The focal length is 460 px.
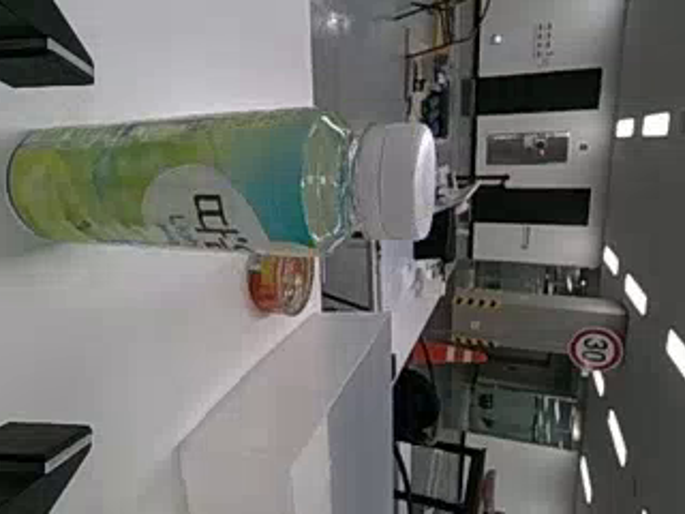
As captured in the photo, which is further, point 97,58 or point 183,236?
point 97,58

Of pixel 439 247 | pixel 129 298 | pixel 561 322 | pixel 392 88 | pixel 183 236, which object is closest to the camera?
pixel 183 236

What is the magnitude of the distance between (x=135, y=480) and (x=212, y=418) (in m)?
0.071

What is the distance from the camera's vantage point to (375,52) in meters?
3.546

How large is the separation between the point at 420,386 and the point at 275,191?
1748 mm

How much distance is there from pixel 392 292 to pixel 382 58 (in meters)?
2.904

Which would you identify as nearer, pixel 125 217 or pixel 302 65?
pixel 125 217

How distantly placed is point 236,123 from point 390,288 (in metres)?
1.156

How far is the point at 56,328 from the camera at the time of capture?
22.2 centimetres

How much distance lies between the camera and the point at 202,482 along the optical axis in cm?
31.8

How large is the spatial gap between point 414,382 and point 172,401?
5.205 feet

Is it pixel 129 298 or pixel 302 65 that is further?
pixel 302 65

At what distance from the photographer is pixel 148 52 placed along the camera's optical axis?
27.1cm

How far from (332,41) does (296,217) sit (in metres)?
2.958

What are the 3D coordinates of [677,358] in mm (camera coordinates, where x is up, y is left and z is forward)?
(-1059, -3472, 4977)

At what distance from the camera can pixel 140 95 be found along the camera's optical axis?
0.265 meters

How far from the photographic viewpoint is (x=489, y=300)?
311.39 inches

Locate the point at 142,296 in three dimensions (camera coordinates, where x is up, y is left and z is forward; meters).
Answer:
(-0.024, 0.123, 0.277)

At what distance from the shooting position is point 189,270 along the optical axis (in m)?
0.318

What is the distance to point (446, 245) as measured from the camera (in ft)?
4.990

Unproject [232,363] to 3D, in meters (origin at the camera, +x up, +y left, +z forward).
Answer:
(-0.087, 0.091, 0.377)

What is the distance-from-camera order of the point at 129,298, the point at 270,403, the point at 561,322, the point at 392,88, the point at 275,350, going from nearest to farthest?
the point at 129,298 → the point at 270,403 → the point at 275,350 → the point at 392,88 → the point at 561,322

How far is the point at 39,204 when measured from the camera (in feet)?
0.618
